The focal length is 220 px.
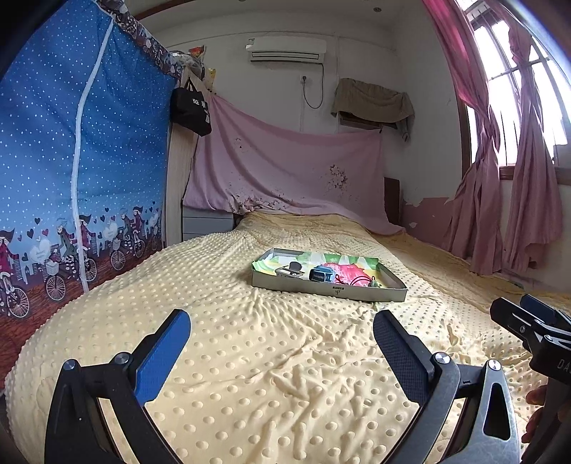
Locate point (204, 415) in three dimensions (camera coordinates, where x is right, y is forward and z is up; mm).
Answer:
(-76, 160, -163)

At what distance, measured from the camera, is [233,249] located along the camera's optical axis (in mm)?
681

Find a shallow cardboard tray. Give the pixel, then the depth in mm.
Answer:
(328,291), 437 mm

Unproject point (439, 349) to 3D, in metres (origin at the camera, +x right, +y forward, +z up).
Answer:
(0.254, 0.261, -0.163)

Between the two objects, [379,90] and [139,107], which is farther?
[379,90]

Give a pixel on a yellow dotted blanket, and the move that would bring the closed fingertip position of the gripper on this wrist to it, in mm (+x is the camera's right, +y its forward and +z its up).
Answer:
[250, 357], offset (-41, 126, -104)

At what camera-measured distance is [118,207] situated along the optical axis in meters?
0.78

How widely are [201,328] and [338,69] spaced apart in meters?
2.51

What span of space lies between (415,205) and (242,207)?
4.853ft

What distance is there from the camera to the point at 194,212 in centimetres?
156.2

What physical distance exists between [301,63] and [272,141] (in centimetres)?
101.6

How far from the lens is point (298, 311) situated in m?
0.36

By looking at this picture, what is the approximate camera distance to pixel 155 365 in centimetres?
6.8

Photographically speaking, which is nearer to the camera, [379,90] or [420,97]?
[420,97]

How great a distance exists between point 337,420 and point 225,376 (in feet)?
0.43

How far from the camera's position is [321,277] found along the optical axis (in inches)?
18.18

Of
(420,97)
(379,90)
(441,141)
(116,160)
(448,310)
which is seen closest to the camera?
(448,310)

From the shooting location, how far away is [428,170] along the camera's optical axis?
56.14 inches

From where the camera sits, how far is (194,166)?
160.1cm
